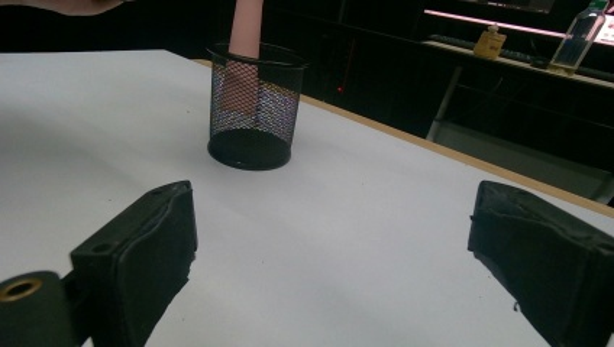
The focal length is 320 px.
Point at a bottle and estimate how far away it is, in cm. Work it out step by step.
Position in the image: (587, 23)
Opposite edges: (568, 29), (591, 43)
Size in the image = √((591 - 568)² + (43 - 29)²) = 27 px
Actual size ≈ 8.1 cm
Depth = focal length × actual size / size in the image = 320 × 8.1 / 27 = 96.0 cm
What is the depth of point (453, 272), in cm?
21.6
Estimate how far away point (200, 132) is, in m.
0.341
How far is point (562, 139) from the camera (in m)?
1.406
